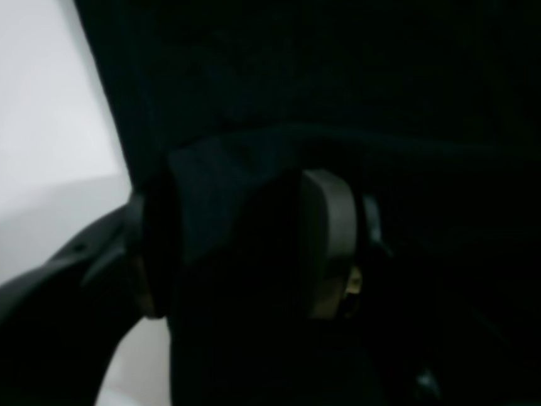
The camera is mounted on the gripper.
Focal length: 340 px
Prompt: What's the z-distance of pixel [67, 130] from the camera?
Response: It's roughly 12.0 centimeters from the lens.

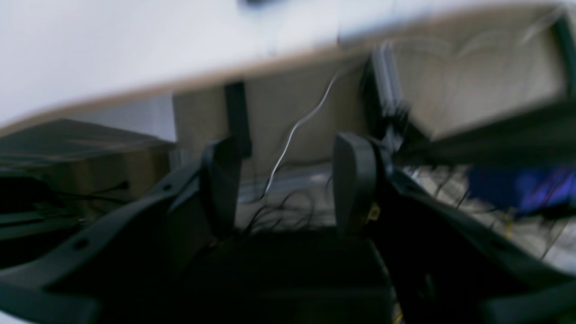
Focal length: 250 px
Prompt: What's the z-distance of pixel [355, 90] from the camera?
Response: It's roughly 84.9 centimeters from the lens.

